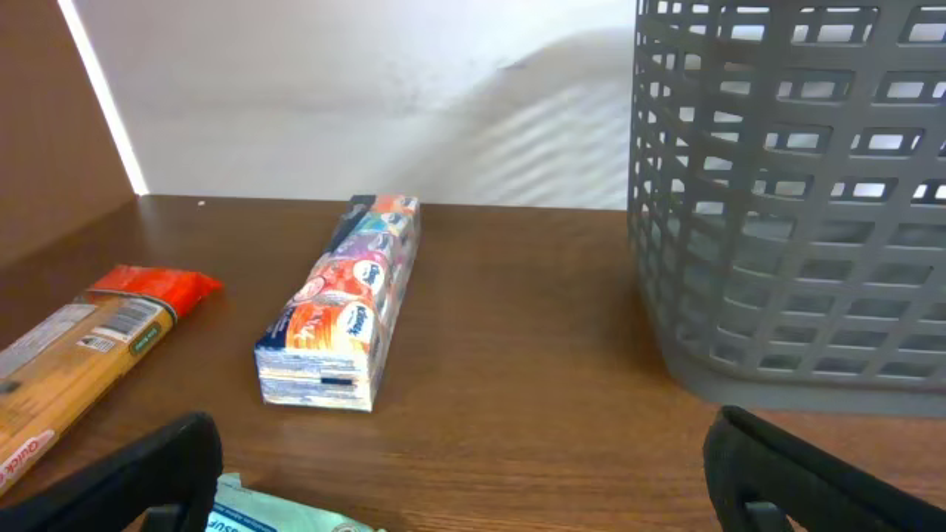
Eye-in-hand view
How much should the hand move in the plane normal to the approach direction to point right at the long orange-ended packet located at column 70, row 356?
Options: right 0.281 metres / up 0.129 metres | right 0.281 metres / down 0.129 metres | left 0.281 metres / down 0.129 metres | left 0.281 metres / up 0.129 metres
left 0.281 metres / down 0.129 metres

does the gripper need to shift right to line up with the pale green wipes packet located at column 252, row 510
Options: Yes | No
No

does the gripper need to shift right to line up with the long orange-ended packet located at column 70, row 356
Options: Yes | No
No

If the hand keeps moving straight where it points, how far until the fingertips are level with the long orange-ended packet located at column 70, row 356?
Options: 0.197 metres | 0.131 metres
0.197 metres

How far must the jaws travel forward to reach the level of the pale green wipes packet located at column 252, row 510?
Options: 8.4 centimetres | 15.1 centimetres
8.4 centimetres

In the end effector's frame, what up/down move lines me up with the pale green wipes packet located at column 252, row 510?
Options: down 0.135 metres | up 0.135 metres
down 0.135 metres

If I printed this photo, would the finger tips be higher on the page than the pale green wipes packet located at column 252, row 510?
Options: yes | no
yes

